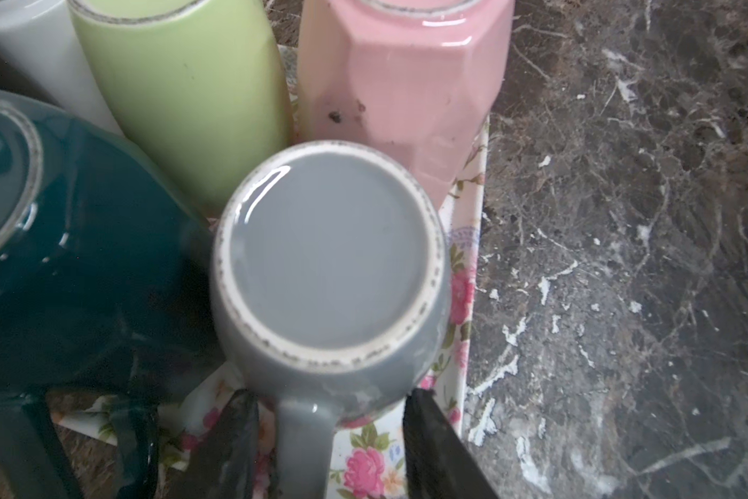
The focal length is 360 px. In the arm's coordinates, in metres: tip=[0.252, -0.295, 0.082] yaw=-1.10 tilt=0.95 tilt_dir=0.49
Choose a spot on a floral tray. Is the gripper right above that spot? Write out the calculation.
Floral tray: pixel (365, 496)
Going straight down, the gripper lands at: (331, 405)
Gap right in the image ~ 0.011 m
Gap up in the image ~ -0.030 m
Image right, in the arm's axes = (cos(yaw), sin(yaw)) = (cos(-1.10), sin(-1.10)) = (0.454, -0.891)
Image up, in the arm's axes = (-sin(yaw), cos(yaw)) = (0.891, 0.454)
Move = gap right * image right + gap up * image up = 0.011 * (0.454, -0.891) + (-0.030) * (0.891, 0.454) = (-0.022, -0.023) m
Goal = tip + move = (0.252, -0.295) + (-0.022, -0.023) = (0.230, -0.318) m
Distance to move = sqrt((-0.022)**2 + (-0.023)**2) = 0.032 m
Lined up (within 0.02 m)? 0.032 >= 0.02, so no
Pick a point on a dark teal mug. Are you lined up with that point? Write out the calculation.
Dark teal mug: pixel (16, 251)
Going straight down, the gripper lands at: (331, 405)
Gap right in the image ~ -0.064 m
Gap up in the image ~ 0.027 m
Image right, in the arm's axes = (cos(yaw), sin(yaw)) = (cos(-1.10), sin(-1.10)) = (0.454, -0.891)
Image up, in the arm's axes = (-sin(yaw), cos(yaw)) = (0.891, 0.454)
Move = gap right * image right + gap up * image up = -0.064 * (0.454, -0.891) + 0.027 * (0.891, 0.454) = (-0.005, 0.069) m
Goal = tip + move = (0.252, -0.295) + (-0.005, 0.069) = (0.247, -0.226) m
Distance to move = sqrt((-0.005)**2 + 0.069**2) = 0.069 m
Lined up (within 0.02 m)? 0.069 >= 0.02, so no
